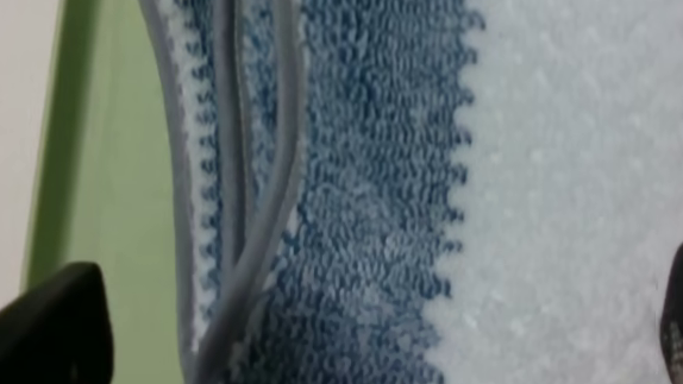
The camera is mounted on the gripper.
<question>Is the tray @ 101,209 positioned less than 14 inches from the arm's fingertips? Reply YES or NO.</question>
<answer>YES</answer>
